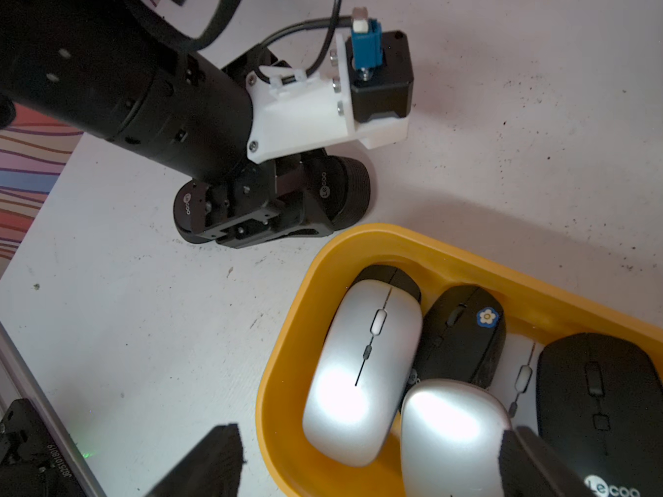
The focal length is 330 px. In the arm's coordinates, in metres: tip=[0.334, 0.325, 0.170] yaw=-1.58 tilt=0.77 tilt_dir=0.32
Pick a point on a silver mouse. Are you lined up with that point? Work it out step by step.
Silver mouse: pixel (452, 453)
Going straight down, the gripper lands at: (429, 402)
Error right in the image: about 0.011 m
Error up in the image: about -0.023 m
Image right, in the arm's axes = (cos(yaw), sin(yaw)) = (cos(-1.58), sin(-1.58)) = (-0.009, -1.000)
Image up, in the arm's axes = (-sin(yaw), cos(yaw)) = (1.000, -0.009)
Move = error right * image right + error up * image up = 0.011 * (-0.009, -1.000) + (-0.023) * (1.000, -0.009) = (-0.023, -0.011) m
Target = tip + move = (0.334, 0.325) + (-0.023, -0.011) = (0.311, 0.314) m
Length of the move = sqrt((-0.023)^2 + (-0.011)^2) = 0.025 m
Lined up (within 0.02 m)? 0.025 >= 0.02, so no
